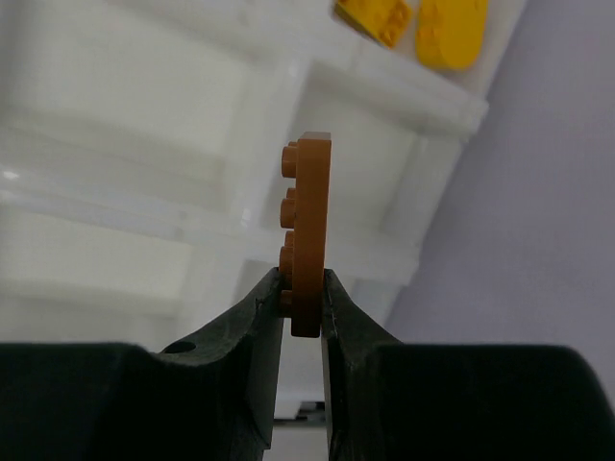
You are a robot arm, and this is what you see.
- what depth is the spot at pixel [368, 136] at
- Approximately 31.8 centimetres
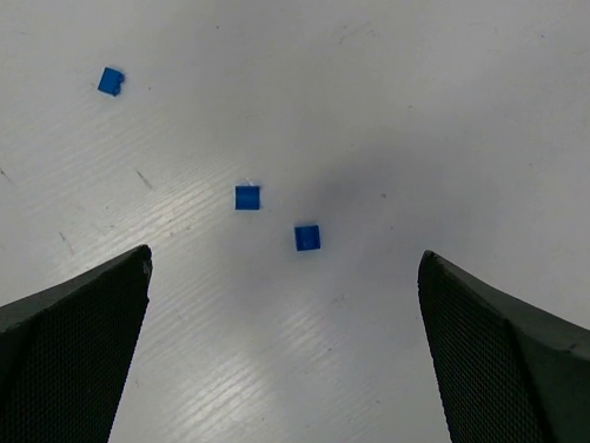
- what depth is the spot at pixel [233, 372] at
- Approximately 31.3 centimetres
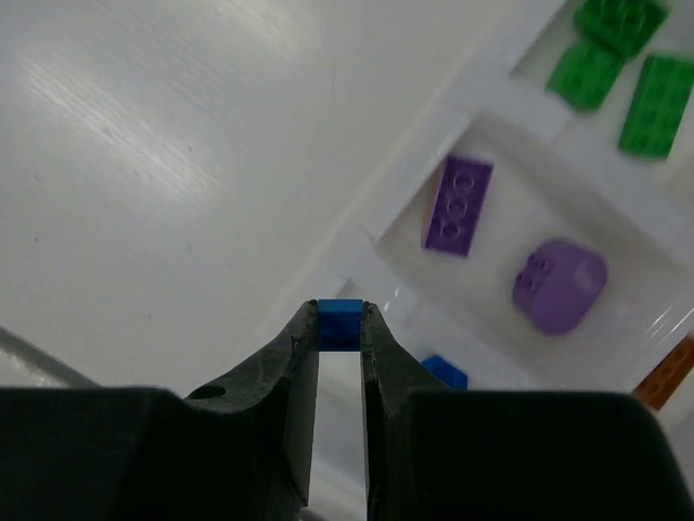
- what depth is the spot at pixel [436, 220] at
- Approximately 28.1 centimetres
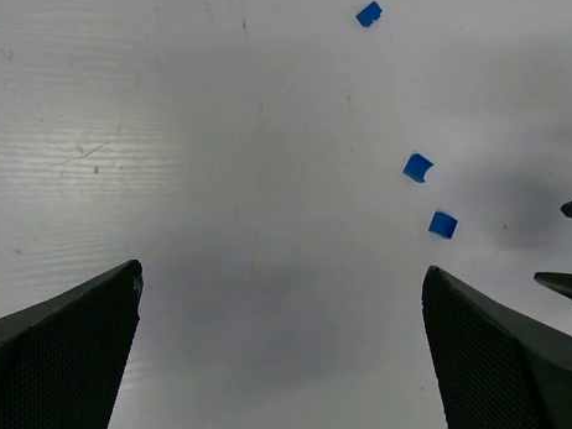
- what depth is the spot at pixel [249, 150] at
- Approximately 32.5 centimetres
